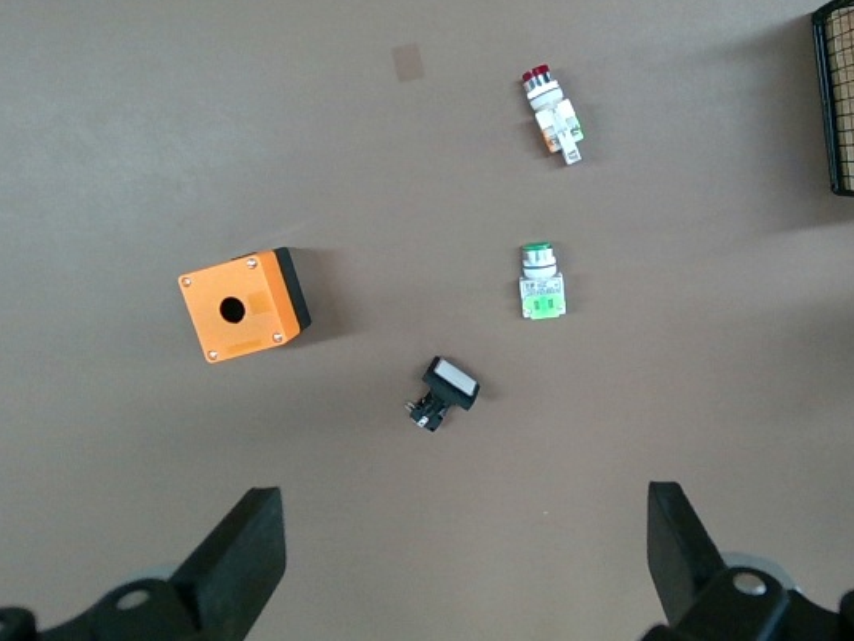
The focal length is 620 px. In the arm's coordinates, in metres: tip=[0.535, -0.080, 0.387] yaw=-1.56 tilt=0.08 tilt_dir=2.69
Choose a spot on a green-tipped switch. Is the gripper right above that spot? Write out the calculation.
Green-tipped switch: at (542, 283)
Where the gripper would land: (513, 263)
Offset right in the picture ≈ 0.026 m
Offset up in the picture ≈ -0.012 m
Picture right, in the arm's axes = (cos(yaw), sin(yaw)) = (cos(-1.56), sin(-1.56)) = (0.011, -1.000)
Picture up, in the arm's axes = (-sin(yaw), cos(yaw)) = (1.000, 0.011)
Move = offset right × picture right + offset up × picture up = 0.026 × (0.011, -1.000) + (-0.012) × (1.000, 0.011) = (-0.012, -0.026) m
Goal = tip + move = (0.535, -0.080) + (-0.012, -0.026) = (0.523, -0.106) m
Length of the move = √((-0.012)² + (-0.026)²) = 0.029 m
Lined up (within 0.02 m)? 0.029 ≥ 0.02, so no
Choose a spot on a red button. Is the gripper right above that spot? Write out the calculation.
Red button: at (552, 115)
Where the gripper would land: (513, 263)
Offset right in the picture ≈ 0.035 m
Offset up in the picture ≈ 0.127 m
Picture right, in the arm's axes = (cos(yaw), sin(yaw)) = (cos(-1.56), sin(-1.56)) = (0.011, -1.000)
Picture up, in the arm's axes = (-sin(yaw), cos(yaw)) = (1.000, 0.011)
Move = offset right × picture right + offset up × picture up = 0.035 × (0.011, -1.000) + 0.127 × (1.000, 0.011) = (0.127, -0.034) m
Goal = tip + move = (0.535, -0.080) + (0.127, -0.034) = (0.662, -0.114) m
Length of the move = √(0.127² + (-0.034)²) = 0.131 m
Lined up (within 0.02 m)? 0.131 ≥ 0.02, so no
